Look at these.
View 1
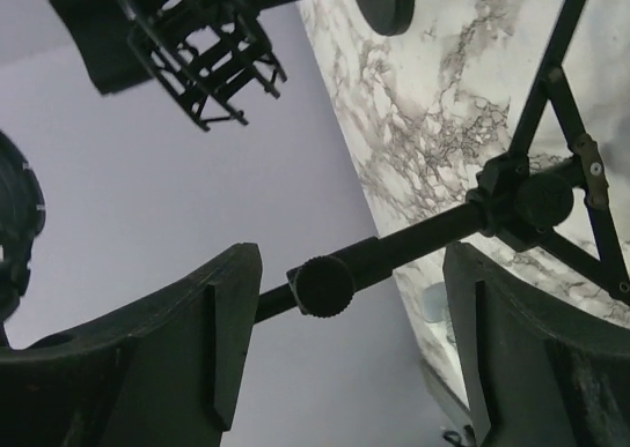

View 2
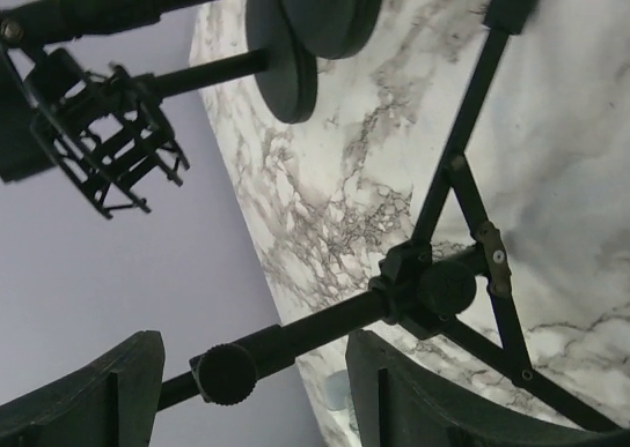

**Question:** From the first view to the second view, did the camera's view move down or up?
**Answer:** up

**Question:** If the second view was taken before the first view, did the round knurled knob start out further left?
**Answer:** yes

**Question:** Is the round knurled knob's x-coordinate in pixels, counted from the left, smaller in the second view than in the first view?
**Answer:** yes

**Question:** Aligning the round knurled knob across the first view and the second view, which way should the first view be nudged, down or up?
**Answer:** down

